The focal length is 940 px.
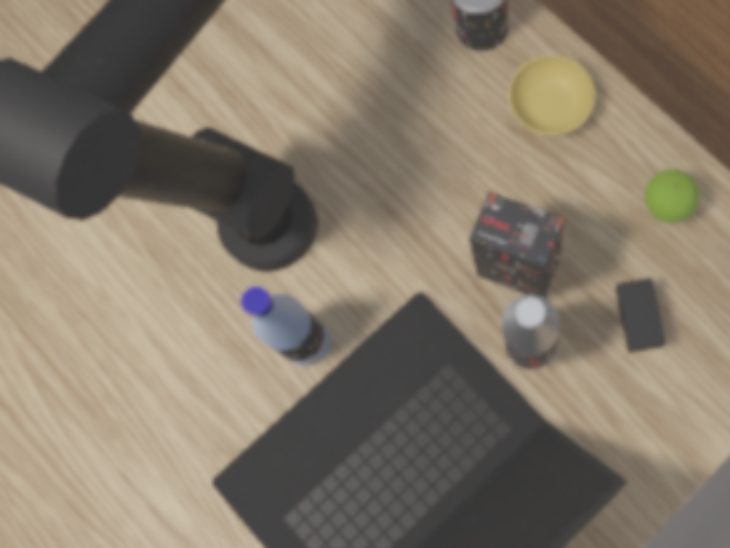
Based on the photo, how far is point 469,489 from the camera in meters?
1.11

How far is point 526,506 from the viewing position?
1.00m

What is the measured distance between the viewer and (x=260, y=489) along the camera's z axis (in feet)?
3.80

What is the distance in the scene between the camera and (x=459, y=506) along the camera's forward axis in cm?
110.5

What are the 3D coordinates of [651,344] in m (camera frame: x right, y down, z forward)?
(0.345, 0.087, 1.097)

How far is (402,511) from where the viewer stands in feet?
3.67

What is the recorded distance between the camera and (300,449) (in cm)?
116.1

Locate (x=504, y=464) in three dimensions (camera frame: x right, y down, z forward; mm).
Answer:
(165, 226, 1104)

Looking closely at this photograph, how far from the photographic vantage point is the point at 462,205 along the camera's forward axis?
1.22 metres

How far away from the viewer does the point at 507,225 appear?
103.2 cm

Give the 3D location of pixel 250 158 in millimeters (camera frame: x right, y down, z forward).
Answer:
(-123, -128, 1064)

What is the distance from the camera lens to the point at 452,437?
113.2 cm
